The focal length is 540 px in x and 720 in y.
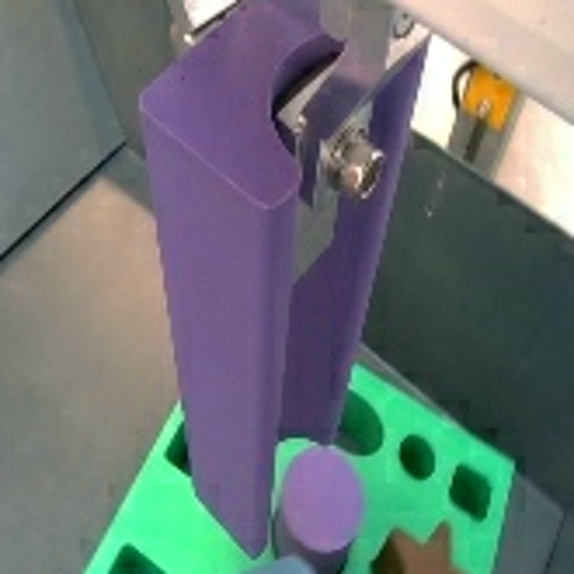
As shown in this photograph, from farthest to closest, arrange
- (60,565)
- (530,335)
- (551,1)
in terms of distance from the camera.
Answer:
(530,335)
(60,565)
(551,1)

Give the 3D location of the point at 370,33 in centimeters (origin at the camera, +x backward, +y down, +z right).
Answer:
(-12.1, -4.1, 1.8)

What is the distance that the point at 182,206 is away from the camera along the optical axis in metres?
0.127

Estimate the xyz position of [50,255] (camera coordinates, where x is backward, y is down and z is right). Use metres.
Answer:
(-0.511, -0.023, -0.231)

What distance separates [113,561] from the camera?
340 mm

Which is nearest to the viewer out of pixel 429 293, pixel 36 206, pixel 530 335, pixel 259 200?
pixel 259 200

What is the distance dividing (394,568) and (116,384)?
0.838ft

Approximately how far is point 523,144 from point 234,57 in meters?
0.401

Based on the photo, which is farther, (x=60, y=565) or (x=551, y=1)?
(x=60, y=565)

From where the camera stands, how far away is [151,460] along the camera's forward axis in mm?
374

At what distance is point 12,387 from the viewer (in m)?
0.442

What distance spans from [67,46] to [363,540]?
1.510 ft

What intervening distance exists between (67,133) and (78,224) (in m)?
0.075

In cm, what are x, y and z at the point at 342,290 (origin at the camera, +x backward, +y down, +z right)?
(-19.1, 0.1, 1.9)

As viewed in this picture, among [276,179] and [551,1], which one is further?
[276,179]

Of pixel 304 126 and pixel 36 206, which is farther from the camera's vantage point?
pixel 36 206

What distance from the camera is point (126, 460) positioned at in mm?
423

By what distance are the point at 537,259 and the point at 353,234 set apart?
0.264 meters

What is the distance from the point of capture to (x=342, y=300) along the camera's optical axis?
0.193 meters

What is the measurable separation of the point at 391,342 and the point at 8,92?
0.406 metres

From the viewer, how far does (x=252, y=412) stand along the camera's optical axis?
0.159 metres

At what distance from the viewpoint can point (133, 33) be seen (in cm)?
52.3

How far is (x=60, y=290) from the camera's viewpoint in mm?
493
